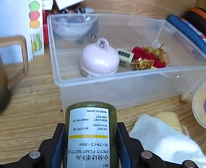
Distance from camera: which is greater, the point at (194, 143) or the point at (94, 139)? the point at (194, 143)
nearer the camera? the point at (64, 153) or the point at (121, 38) the point at (64, 153)
Please identify which of the point at (123, 12) and the green bottle at (90, 141) is nearest the camera. the green bottle at (90, 141)
For this photo, is the point at (94, 96) or the point at (131, 146) closer to the camera? the point at (131, 146)
How far apart are the point at (194, 143) and the green bottle at (90, 141) in real space, point to point? 11.2 cm
